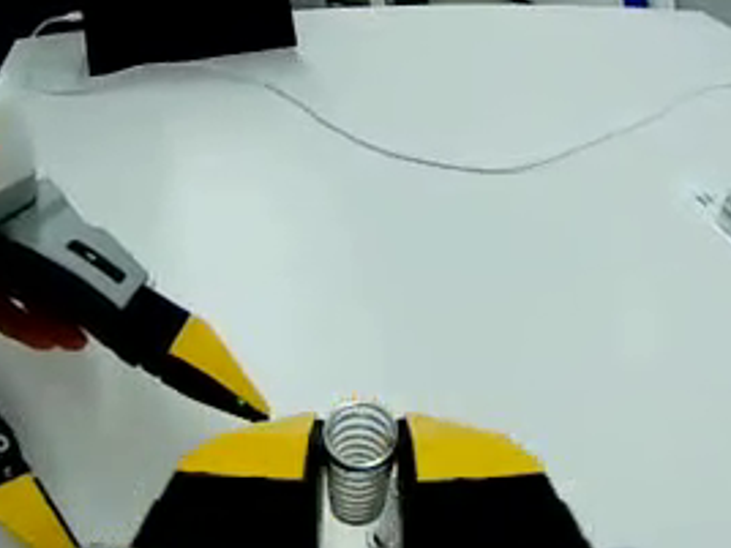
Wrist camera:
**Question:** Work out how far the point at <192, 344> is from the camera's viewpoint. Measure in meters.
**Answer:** About 0.208 meters

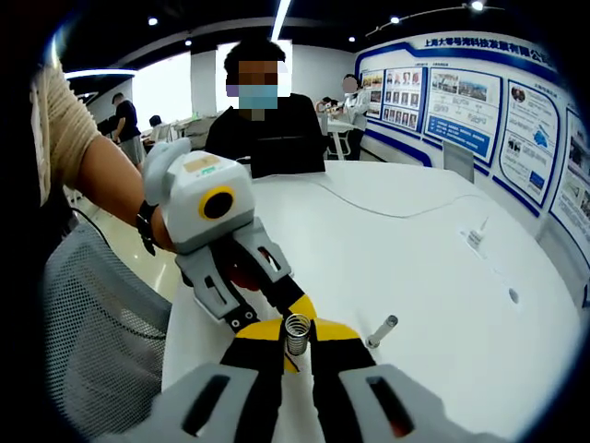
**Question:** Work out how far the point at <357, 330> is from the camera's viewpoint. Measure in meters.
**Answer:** About 0.195 meters

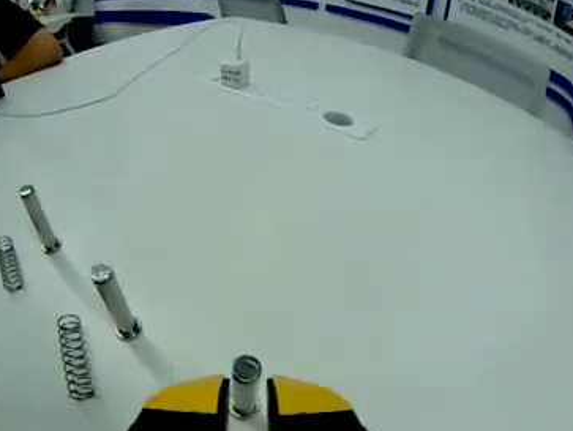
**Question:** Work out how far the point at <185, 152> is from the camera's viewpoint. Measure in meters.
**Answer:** About 0.323 meters

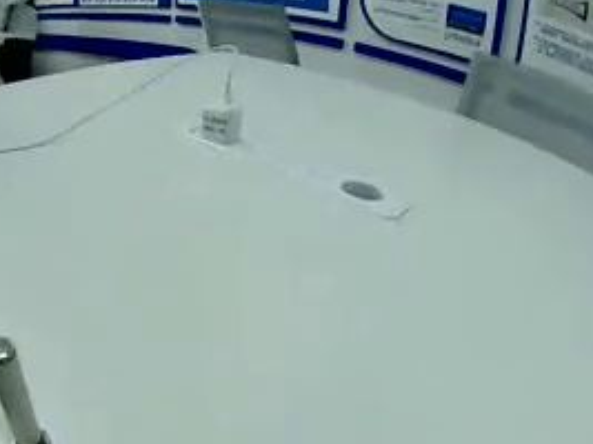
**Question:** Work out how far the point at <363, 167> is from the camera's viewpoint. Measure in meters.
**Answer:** About 0.498 meters

